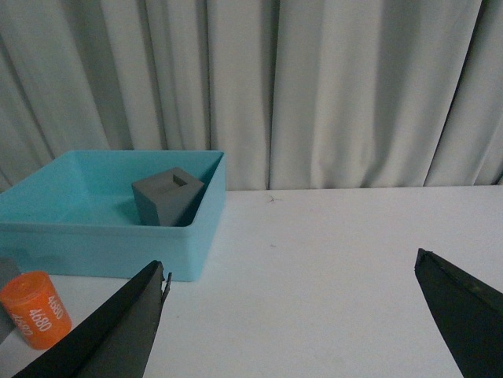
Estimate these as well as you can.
Along the tool's up/down axis, how far is the orange cylinder at [33, 309] from the gripper's pointing line, in cm? down 20.5 cm
would 7 cm of forward travel leave the gripper short of the orange cylinder at [33, 309] yes
Is the orange cylinder at [33, 309] left or right of the robot hand? left
